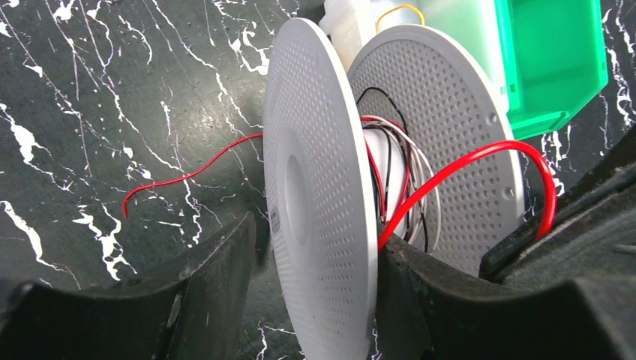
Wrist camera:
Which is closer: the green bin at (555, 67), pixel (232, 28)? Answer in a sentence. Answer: The green bin at (555, 67) and pixel (232, 28) differ in depth, and the closer of them is pixel (232, 28).
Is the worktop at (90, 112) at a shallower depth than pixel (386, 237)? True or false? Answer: false
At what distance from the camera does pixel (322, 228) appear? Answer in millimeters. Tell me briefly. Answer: Pixel (322, 228) is at a depth of 140 millimeters.
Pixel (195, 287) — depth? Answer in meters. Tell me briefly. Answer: Along the camera's viewing axis, pixel (195, 287) is 0.075 meters out.
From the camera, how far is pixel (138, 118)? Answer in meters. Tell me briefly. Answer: Measured from the camera, pixel (138, 118) is 0.257 meters away.
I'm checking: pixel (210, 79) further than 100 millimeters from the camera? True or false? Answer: true
